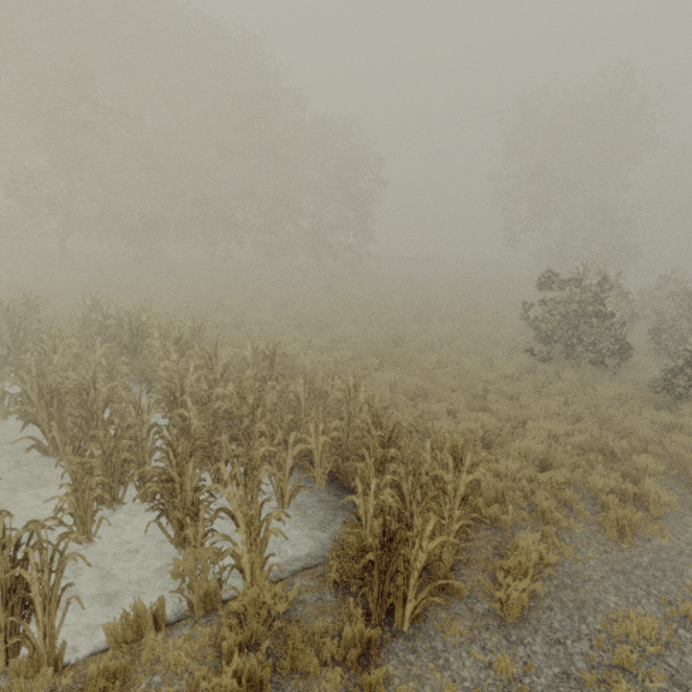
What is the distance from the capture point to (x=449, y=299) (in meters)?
29.1

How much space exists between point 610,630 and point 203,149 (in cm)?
3383

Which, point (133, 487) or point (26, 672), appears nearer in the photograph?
point (26, 672)

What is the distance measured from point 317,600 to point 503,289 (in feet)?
113

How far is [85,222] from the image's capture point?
27983mm

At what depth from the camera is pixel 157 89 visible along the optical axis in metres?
27.6

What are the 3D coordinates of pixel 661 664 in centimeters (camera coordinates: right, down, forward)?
(363, 363, 536)

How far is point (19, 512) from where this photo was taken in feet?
25.6

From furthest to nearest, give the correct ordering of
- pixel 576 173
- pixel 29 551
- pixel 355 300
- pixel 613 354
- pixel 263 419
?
pixel 576 173
pixel 355 300
pixel 613 354
pixel 263 419
pixel 29 551

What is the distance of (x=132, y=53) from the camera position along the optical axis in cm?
2520

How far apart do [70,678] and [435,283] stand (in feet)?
105

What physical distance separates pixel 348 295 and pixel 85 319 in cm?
1460

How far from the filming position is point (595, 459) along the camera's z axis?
32.0 feet

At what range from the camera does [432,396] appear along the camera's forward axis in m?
12.1

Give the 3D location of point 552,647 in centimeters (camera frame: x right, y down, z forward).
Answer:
(242, 349, 547)

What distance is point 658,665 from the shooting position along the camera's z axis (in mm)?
5330

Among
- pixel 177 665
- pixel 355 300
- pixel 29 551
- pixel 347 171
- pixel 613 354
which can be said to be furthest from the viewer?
pixel 347 171

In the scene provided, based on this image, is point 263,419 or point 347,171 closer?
point 263,419

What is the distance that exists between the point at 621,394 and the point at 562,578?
9.53m

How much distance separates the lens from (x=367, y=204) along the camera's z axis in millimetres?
34487

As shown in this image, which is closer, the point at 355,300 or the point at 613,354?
the point at 613,354

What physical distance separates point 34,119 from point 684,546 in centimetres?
3123
